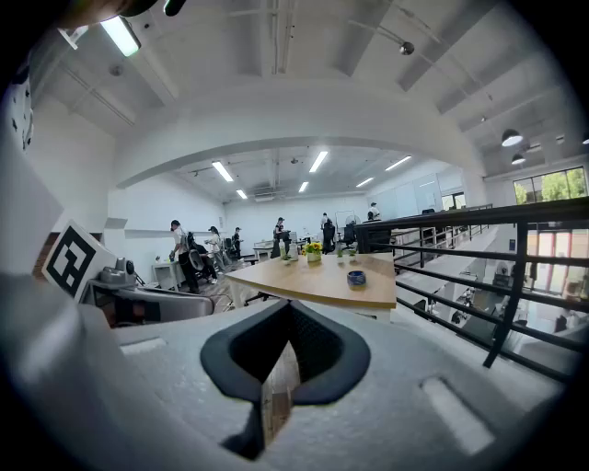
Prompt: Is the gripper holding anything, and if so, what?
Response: No, the gripper doesn't appear to be holding anything.

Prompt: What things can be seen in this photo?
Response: A wooden table with small plants and a blue bowl-like object on it, a dark railing, several people, ceiling lights, windows and a black-and-white square marker are in view.

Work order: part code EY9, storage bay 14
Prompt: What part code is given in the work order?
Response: The part code is EY9.

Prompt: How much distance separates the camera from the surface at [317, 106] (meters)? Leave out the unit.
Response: 1.49

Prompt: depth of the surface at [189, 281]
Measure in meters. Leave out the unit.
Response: 2.74

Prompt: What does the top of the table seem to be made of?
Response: Light-coloured wood

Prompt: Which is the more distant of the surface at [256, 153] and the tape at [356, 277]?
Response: surface at [256, 153]

